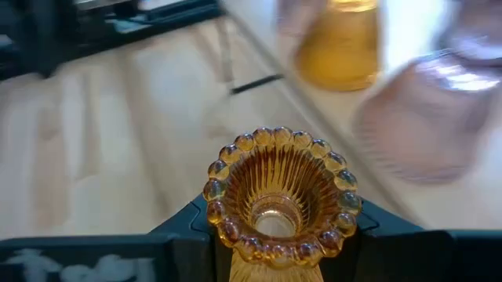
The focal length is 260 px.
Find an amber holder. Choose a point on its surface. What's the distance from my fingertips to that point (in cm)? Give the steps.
Where the fingertips would meet: at (274, 184), depth ≈ 10.9 cm
Amber holder: at (281, 179), depth ≈ 8.3 cm
Ahead = object depth − fingertip depth = 8.3 − 10.9 = -2.6 cm
Right of the fingertips ≈ 0.0 cm
Down from the fingertips ≈ -0.6 cm
Straight-line distance = √(ahead² + right² + down²) = √((-2.6)² + 0.0² + (-0.6)²) = 2.7 cm
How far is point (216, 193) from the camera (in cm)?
6.6
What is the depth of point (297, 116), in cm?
37.0
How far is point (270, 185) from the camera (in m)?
0.084
